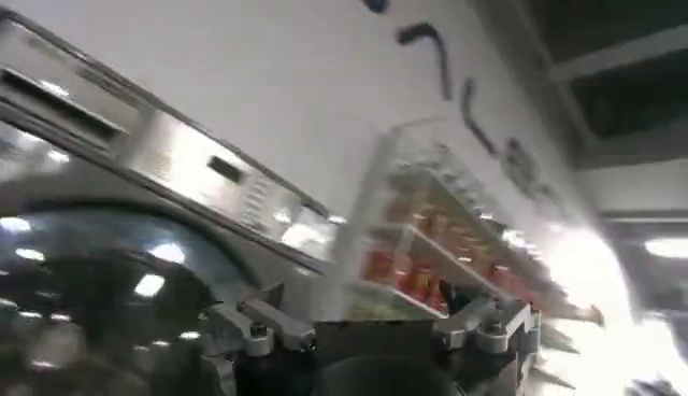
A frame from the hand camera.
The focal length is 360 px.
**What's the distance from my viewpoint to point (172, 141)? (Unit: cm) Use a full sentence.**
From where the picture was taken, point (172, 141) is about 58.1 centimetres away.

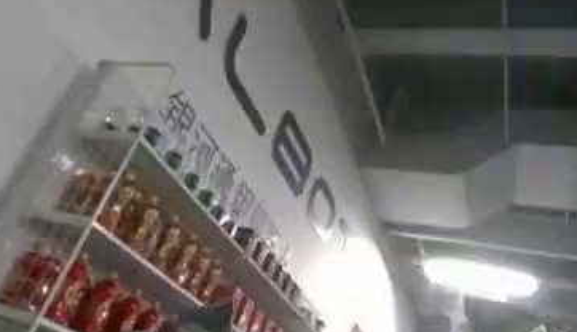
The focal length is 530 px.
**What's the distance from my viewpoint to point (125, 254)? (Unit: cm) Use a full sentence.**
From where the picture was taken, point (125, 254) is about 180.8 centimetres away.

